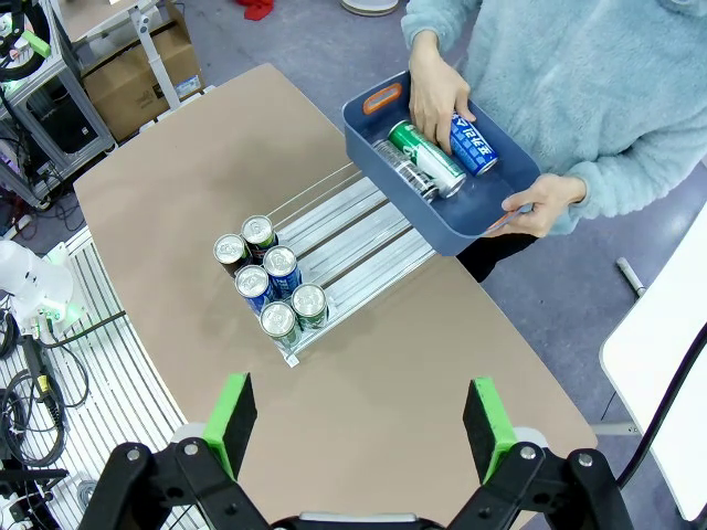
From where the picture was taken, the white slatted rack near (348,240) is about 0.77 metres away.
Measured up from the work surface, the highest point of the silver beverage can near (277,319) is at 0.14 metres.
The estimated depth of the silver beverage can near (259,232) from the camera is 0.63 metres.
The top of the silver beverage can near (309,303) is 0.14 metres above the work surface.
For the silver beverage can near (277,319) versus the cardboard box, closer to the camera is the silver beverage can.
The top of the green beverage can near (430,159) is 0.23 metres above the work surface.
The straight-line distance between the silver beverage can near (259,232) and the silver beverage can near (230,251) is 0.06 metres.
